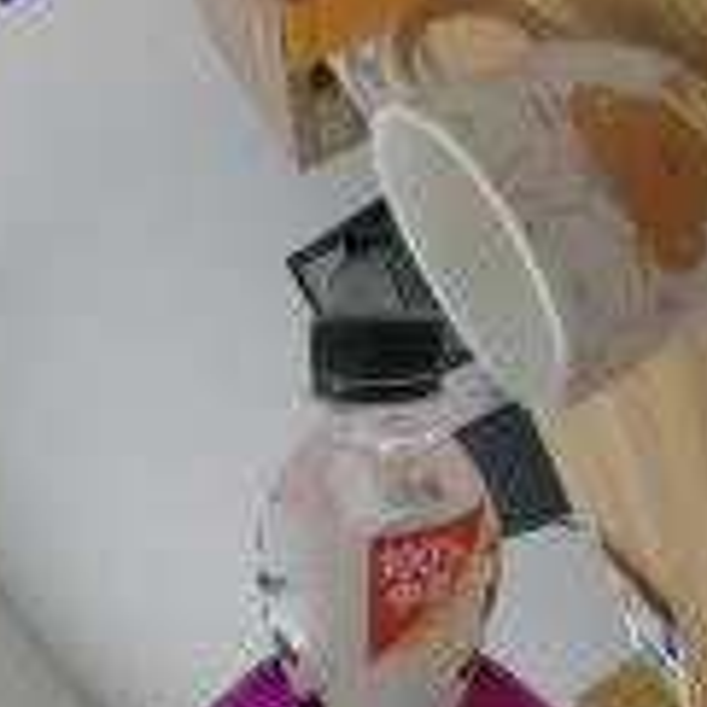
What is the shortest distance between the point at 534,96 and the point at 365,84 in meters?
0.323

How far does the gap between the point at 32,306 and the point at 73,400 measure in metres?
0.360

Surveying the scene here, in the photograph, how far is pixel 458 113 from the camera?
0.089 m

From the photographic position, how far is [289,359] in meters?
1.526

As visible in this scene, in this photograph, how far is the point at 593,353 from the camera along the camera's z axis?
9.2cm

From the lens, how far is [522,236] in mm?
82

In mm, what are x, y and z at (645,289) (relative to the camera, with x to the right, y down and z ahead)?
(56, -15, 87)

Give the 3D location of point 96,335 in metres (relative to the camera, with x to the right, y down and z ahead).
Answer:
(-0.820, -0.089, 1.496)

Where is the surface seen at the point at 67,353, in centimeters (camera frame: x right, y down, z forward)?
(-93.9, -4.2, 149.7)

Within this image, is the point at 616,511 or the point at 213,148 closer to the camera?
the point at 616,511

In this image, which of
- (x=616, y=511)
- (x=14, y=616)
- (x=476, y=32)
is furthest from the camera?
(x=14, y=616)

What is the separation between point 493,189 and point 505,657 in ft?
6.633

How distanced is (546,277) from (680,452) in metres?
0.199

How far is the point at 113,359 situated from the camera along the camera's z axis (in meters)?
1.506

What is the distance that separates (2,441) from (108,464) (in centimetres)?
46.7

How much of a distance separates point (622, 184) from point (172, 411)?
5.195 ft

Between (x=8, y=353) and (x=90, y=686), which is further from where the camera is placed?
(x=90, y=686)

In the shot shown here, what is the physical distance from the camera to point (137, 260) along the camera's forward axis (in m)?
1.483

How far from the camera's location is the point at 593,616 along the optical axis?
1637mm

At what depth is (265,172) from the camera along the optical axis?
1474mm

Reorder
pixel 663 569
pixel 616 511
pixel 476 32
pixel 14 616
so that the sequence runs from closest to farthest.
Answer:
pixel 476 32, pixel 663 569, pixel 616 511, pixel 14 616

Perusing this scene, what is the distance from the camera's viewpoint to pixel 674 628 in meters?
0.308
